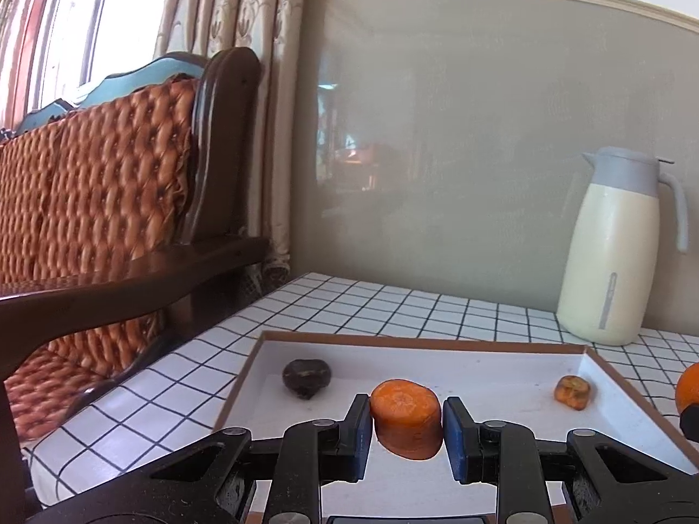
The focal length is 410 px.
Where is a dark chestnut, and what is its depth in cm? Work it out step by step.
Pixel: (306, 377)
Edges: (288, 389), (325, 361)
Span in pixels = sqrt((325 - 288)^2 + (389 - 361)^2) = 46 px
Physical span: about 4.0 cm
Distance = focal length * physical span / span in pixels = 410 * 4.0 / 46 = 35.7 cm
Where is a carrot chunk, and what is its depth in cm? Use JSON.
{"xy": [406, 425], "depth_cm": 12.9}
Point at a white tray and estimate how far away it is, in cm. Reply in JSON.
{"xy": [647, 411], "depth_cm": 29.3}
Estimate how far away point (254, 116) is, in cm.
61.6
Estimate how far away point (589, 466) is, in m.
0.08
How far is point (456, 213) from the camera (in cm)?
65.9
